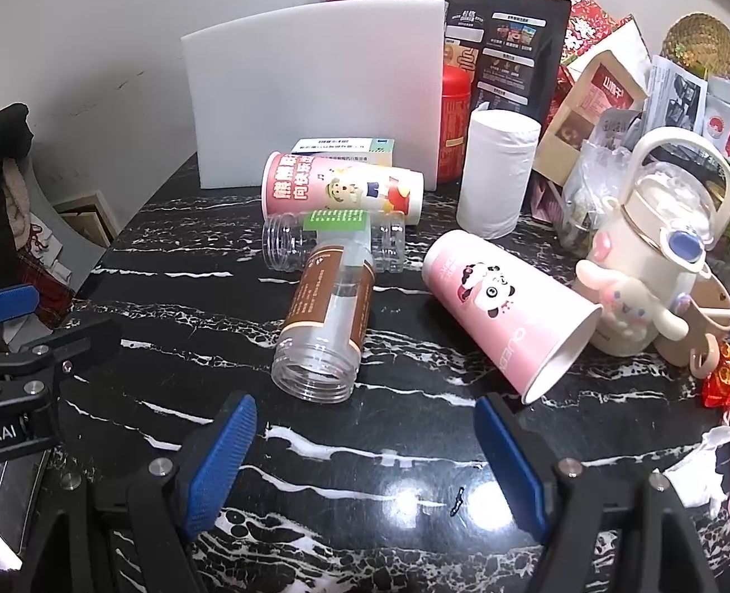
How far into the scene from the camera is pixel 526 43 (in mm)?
289

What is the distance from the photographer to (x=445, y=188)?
1.469ft

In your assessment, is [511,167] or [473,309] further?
[511,167]

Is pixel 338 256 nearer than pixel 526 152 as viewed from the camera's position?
Yes

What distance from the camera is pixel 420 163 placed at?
0.410m

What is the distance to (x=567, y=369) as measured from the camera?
0.246m

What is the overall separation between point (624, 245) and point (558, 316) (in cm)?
8.6

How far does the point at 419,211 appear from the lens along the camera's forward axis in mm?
351

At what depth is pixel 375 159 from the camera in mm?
376

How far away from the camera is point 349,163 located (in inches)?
13.68

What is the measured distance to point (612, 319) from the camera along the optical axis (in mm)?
209

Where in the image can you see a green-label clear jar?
(329, 219)

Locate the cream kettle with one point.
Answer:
[663, 252]

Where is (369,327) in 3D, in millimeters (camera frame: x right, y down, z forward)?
(4, 27, 297)

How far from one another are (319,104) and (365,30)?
113mm

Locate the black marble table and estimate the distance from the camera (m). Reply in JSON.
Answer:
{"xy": [367, 476], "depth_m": 0.213}

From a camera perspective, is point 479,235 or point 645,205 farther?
point 479,235

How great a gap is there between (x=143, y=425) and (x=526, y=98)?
52.3 cm

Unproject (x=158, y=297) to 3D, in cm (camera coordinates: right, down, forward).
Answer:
(-22.8, 0.0, 33.2)

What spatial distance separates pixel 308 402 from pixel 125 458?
0.171 m

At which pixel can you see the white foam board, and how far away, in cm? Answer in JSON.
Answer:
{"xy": [311, 85], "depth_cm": 36.0}
